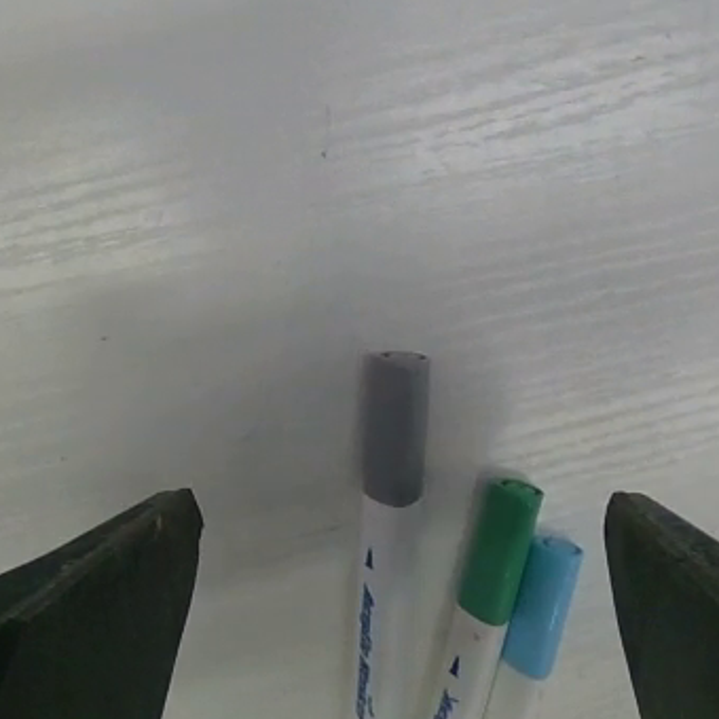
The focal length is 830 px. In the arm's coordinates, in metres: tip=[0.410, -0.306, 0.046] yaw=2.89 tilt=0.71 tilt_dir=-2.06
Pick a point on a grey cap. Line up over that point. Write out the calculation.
Grey cap: at (392, 373)
Going straight down, the gripper lands at: (383, 472)
Gap right in the picture ~ 0.002 m
Gap up in the picture ~ 0.020 m
Picture right, in the arm's axes = (cos(yaw), sin(yaw)) = (cos(2.89), sin(2.89)) = (-0.969, 0.249)
Picture up, in the arm's axes = (-sin(yaw), cos(yaw)) = (-0.249, -0.969)
Move = gap right * picture right + gap up * picture up = 0.002 * (-0.969, 0.249) + 0.020 * (-0.249, -0.969) = (-0.007, -0.019) m
Goal = tip + move = (0.410, -0.306) + (-0.007, -0.019) = (0.403, -0.325) m
Length of the move = sqrt((-0.007)**2 + (-0.019)**2) = 0.02025 m
Lined up before the move (within 0.02 m)? 0.02025 >= 0.02, so no
